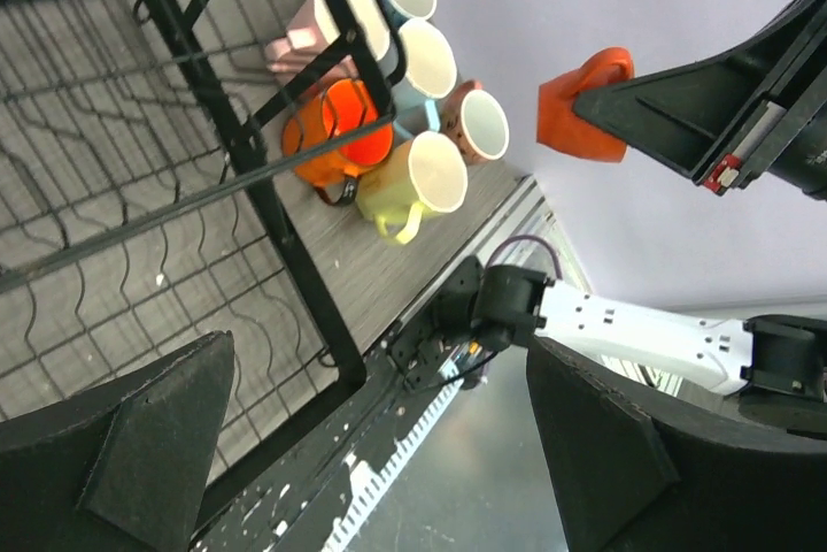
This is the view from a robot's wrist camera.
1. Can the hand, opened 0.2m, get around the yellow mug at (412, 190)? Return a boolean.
true
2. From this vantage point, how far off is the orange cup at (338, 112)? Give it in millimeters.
472mm
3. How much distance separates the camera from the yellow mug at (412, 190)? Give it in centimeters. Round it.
48cm
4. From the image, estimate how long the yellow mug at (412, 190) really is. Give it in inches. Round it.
5in
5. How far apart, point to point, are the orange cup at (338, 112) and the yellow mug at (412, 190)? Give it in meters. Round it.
0.10m
